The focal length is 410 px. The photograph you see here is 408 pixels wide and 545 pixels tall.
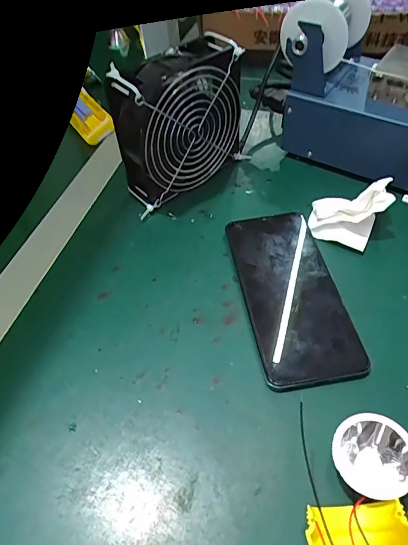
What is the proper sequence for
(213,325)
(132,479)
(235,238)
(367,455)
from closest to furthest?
(367,455) < (132,479) < (213,325) < (235,238)

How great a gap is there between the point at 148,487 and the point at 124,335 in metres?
0.110

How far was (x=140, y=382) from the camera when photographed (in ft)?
0.955

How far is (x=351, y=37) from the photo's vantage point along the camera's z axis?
0.423 meters

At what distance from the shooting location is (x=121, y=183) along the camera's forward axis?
42.5cm

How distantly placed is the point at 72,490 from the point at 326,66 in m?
0.433

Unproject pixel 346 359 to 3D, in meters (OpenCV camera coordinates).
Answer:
(0.100, 0.061, 0.288)

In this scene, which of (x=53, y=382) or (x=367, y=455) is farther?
(x=53, y=382)

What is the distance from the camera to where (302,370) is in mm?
285

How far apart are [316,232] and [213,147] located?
0.430 ft

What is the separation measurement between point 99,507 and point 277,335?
159mm

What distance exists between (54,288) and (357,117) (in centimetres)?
31.6

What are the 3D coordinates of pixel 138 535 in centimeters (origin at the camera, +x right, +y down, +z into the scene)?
(-3.7, 15.0, 23.3)

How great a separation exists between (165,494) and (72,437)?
2.85 inches

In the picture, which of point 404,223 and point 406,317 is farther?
point 404,223

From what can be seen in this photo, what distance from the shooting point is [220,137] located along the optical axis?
0.403m

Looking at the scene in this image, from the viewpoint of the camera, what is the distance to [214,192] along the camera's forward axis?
41.5 centimetres

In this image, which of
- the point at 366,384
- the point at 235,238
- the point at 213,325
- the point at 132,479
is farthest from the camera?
the point at 235,238

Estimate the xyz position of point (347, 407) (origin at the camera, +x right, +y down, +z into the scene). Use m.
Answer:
(0.095, 0.089, 0.271)

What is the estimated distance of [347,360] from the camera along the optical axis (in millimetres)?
287

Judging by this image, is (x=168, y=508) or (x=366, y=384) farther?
(x=366, y=384)

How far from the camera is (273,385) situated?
284 mm

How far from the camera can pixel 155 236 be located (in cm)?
38.6
